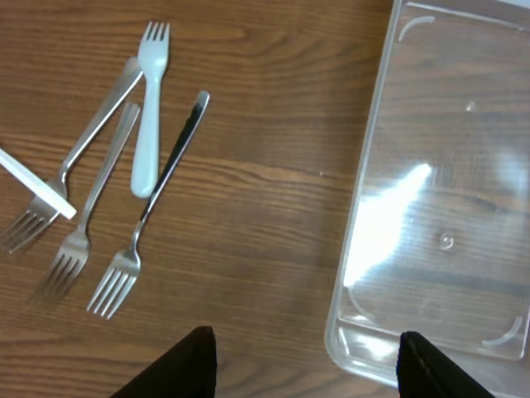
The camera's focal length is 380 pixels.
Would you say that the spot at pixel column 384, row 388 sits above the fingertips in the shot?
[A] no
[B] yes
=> [A]
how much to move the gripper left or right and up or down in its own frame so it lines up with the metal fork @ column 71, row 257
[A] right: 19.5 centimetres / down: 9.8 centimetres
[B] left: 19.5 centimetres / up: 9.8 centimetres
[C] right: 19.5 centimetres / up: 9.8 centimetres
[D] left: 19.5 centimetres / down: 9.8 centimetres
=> [D]
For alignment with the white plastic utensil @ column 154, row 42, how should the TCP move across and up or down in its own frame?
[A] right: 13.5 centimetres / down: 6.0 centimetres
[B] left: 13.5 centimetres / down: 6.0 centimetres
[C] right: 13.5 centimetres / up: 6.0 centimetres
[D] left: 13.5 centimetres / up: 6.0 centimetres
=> [D]
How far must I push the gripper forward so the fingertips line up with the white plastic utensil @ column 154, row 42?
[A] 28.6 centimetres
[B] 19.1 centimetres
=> [A]
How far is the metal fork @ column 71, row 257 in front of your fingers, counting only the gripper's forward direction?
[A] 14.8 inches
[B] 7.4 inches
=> [B]
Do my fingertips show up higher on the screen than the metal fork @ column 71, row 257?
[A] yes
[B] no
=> [B]
